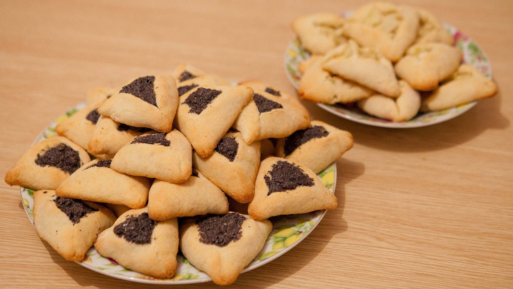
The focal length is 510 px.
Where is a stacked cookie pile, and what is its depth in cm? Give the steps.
Pixel: (179, 172)
Endpoints: (7, 182), (351, 146)
Size in the image = √((351 - 7)² + (182 - 146)²) = 346 px
Actual size ≈ 26.8 cm
Depth = focal length · actual size / size in the image = 510 · 26.8 / 346 = 39.5 cm
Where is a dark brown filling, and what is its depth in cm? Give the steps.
Pixel: (220, 228)
Endpoints: (199, 232), (241, 224)
Size in the image = √((241 - 199)² + (232 - 224)²) = 43 px
Actual size ≈ 3.2 cm
Depth = focal length · actual size / size in the image = 510 · 3.2 / 43 = 38.0 cm
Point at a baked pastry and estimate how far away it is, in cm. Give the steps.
Pixel: (105, 185)
Endpoints: (60, 183), (148, 190)
Size in the image = √((148 - 60)² + (190 - 183)²) = 88 px
Actual size ≈ 6.6 cm
Depth = focal length · actual size / size in the image = 510 · 6.6 / 88 = 38.2 cm
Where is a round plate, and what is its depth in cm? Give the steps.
Pixel: (184, 270)
Endpoints: (30, 221), (304, 236)
Size in the image = √((304 - 30)² + (236 - 221)²) = 274 px
Actual size ≈ 20.7 cm
Depth = focal length · actual size / size in the image = 510 · 20.7 / 274 = 38.5 cm
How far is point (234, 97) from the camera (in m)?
0.408
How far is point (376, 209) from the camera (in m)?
0.454
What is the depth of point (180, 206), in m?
0.365
